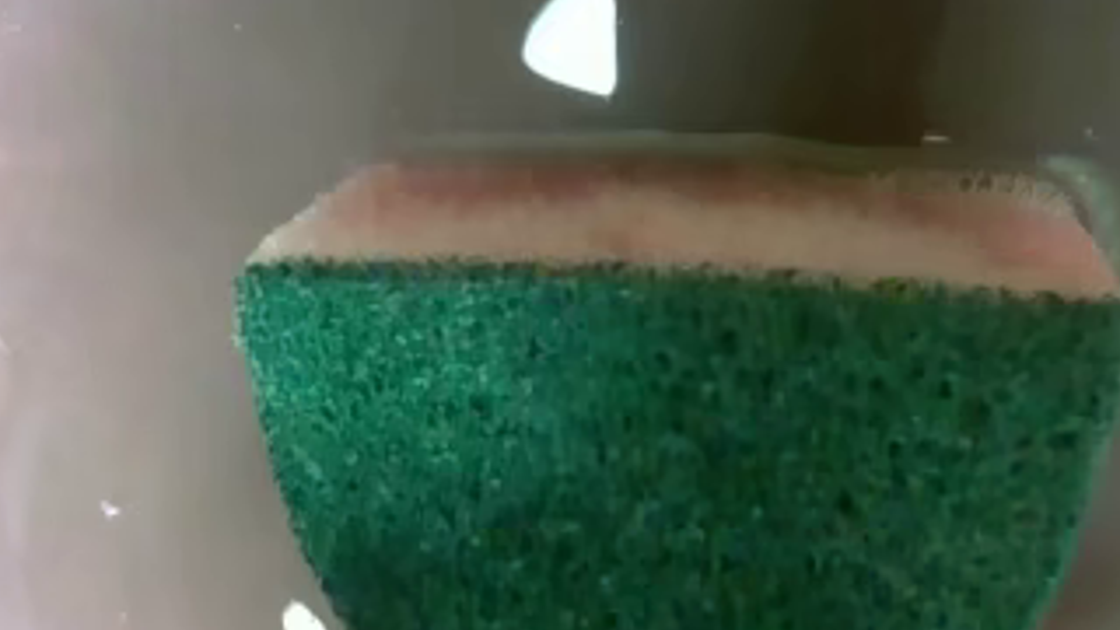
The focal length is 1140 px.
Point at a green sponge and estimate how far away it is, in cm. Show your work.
Pixel: (684, 484)
Edges: (313, 572), (1062, 572)
Size in the image = 1062 - 313 = 749 px
Physical size ≈ 5.1 cm
Depth = focal length · physical size / size in the image = 1140 · 5.1 / 749 = 7.8 cm
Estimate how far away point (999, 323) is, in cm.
6.9
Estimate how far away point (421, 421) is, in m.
0.07
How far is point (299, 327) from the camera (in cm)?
7.3
